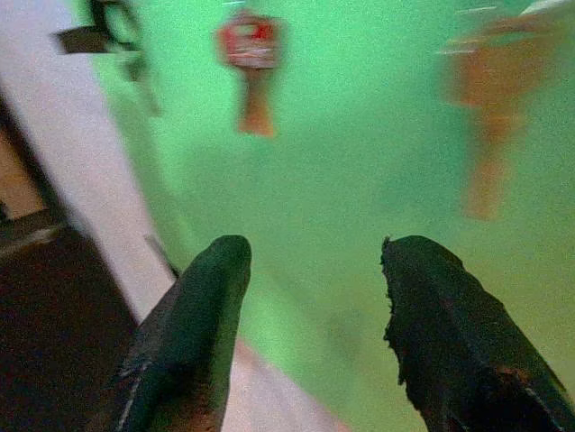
### Give the depth of the point at 188,390 relative to the camera. Give it in mm. No need to be exact. Leave out the unit.
61

### From where this photo was taken, how far away is the point at 432,289? Give it in mm. No need to be exact. Leave out the unit.
74

### Depth to the point at 434,338, please. Give it in mm. No need to be exact. Leave out the unit.
72

### Work out whether the point at 180,325 or the point at 339,62 is the more distant one.
point at 339,62

### Report the depth value at the point at 306,386. Give it in mm. No need to be exact. Leave out the unit.
262

### Depth of the point at 399,265 from the viewer? Give it in mm. No need to be exact. Leave out the unit.
89

